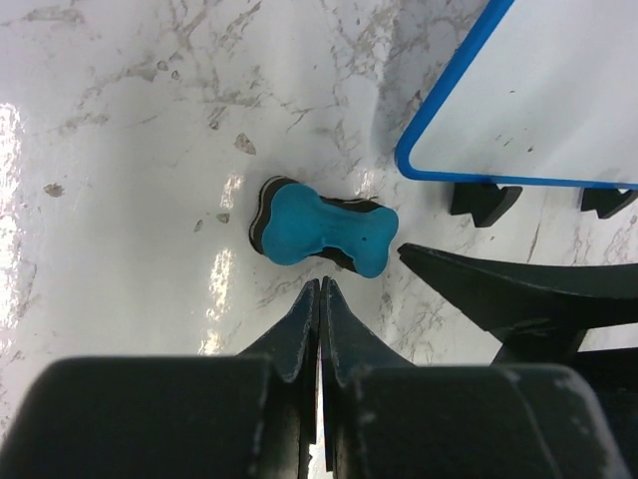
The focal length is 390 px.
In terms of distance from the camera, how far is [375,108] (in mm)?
200

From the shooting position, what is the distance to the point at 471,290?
0.20 metres

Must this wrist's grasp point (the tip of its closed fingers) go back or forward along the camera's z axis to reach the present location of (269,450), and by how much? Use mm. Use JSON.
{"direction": "back", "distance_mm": 106}

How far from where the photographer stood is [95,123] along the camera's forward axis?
142mm

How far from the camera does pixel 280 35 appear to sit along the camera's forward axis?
16.7cm

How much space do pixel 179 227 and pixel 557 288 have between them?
0.532 ft

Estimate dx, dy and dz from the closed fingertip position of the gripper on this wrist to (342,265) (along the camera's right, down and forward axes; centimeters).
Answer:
(1.1, -0.6, 4.9)

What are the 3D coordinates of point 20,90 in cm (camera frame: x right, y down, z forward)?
(-10.2, -5.0, 12.9)

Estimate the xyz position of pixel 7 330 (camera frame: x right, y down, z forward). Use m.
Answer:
(-0.119, 0.034, 0.145)

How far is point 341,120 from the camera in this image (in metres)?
0.19

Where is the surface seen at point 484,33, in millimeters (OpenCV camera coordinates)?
(56, -72, 134)

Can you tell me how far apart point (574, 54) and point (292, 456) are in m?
0.18

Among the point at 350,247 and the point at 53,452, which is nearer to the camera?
the point at 53,452

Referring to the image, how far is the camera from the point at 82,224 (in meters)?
0.15

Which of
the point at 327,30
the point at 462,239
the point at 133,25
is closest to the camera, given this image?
the point at 133,25

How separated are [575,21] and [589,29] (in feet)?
0.04

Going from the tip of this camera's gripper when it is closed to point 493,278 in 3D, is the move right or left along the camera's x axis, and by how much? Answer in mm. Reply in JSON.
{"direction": "right", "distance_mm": 80}

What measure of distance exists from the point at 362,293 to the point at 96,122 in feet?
0.51

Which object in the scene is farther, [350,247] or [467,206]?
[467,206]

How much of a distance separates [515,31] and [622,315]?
4.51 inches

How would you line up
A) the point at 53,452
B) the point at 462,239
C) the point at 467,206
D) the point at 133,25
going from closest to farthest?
1. the point at 53,452
2. the point at 133,25
3. the point at 467,206
4. the point at 462,239

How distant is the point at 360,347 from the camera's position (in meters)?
0.08

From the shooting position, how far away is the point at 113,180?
0.15 metres

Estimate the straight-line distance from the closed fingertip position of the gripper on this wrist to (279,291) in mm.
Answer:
56

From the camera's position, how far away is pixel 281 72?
171 mm

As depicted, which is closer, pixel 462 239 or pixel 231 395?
pixel 231 395

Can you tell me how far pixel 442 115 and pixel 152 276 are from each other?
0.14 meters
